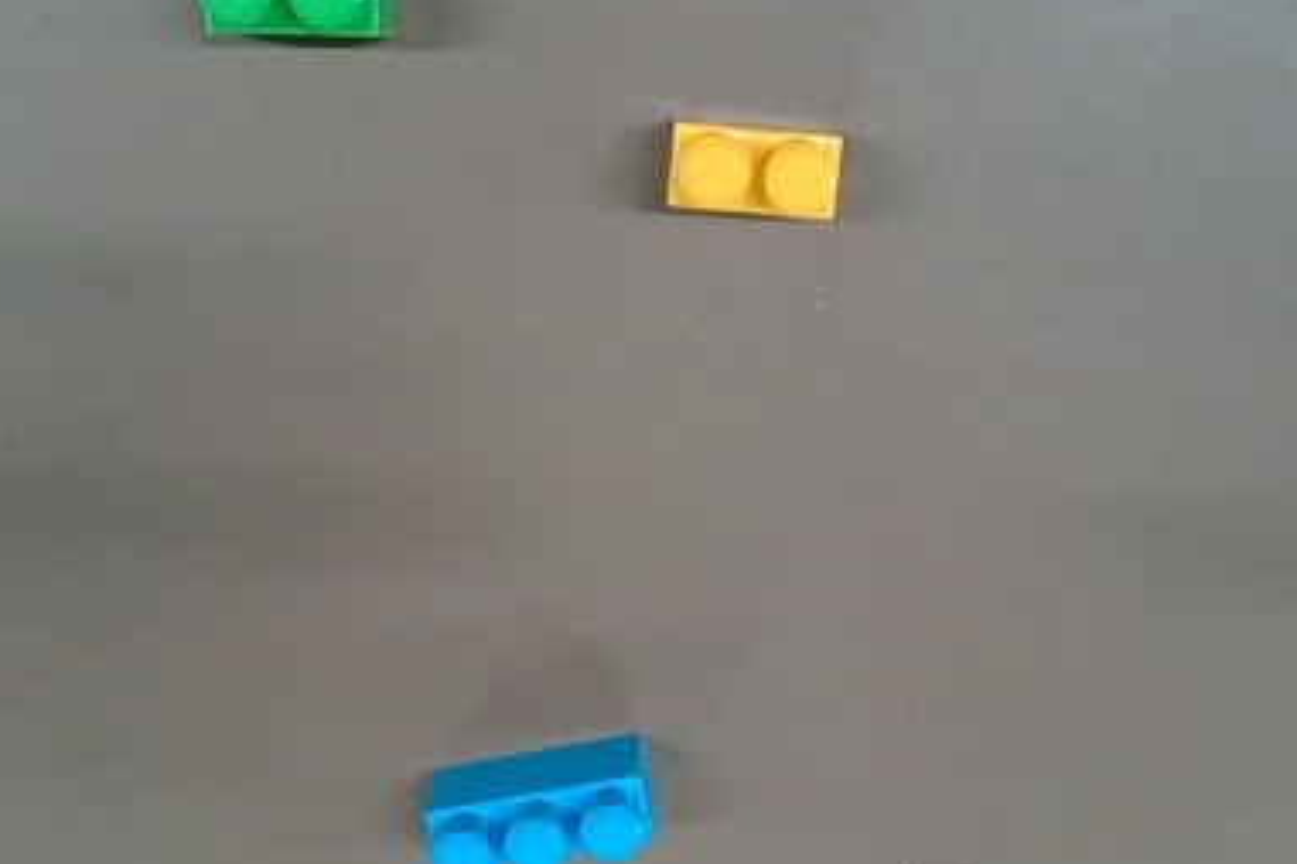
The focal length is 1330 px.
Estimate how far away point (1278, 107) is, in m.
0.517
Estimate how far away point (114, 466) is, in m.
0.556
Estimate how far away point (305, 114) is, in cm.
51.9
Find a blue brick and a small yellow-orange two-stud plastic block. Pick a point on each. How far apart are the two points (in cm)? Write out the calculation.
Blue brick: at (534, 807), depth ≈ 55.5 cm
Small yellow-orange two-stud plastic block: at (728, 172), depth ≈ 47.9 cm
Offset in the image plane ≈ 26.4 cm
Depth offset = 55.5 - 47.9 = 7.6 cm
Total distance = sqrt(offset in the image plane^2 + depth offset^2) = sqrt(26.4^2 + 7.6^2) = 27.5 cm
